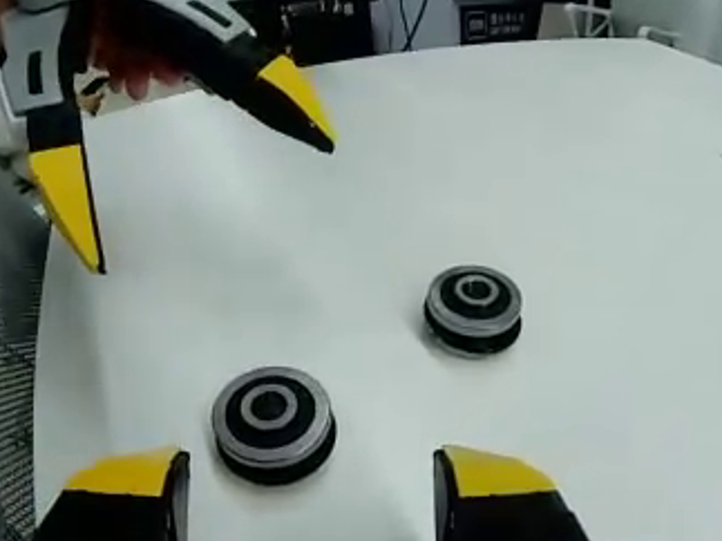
Comparing the surface at column 638, row 126 with the surface at column 653, row 381, the object at greater depth is the surface at column 638, row 126.
The distance between the camera and the surface at column 157, row 157 comes out to 0.375 metres.
Between the surface at column 591, row 437 and the surface at column 611, row 14, the nearer to the camera turns out to be the surface at column 591, row 437.
Seen from the camera, of the surface at column 667, row 430 and the surface at column 260, row 537 the further one is the surface at column 667, row 430.
The surface at column 260, row 537 and the surface at column 611, row 14 are 2.549 metres apart.
